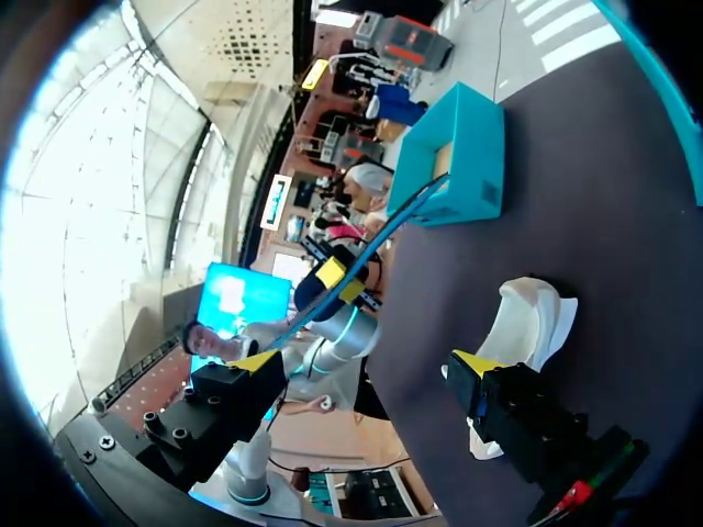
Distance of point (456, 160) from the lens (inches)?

Approx. 14.5 in.

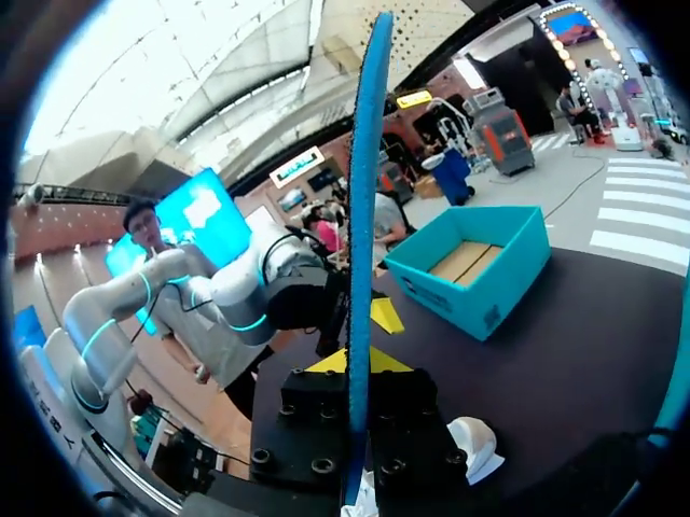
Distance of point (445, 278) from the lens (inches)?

Approx. 25.2 in.

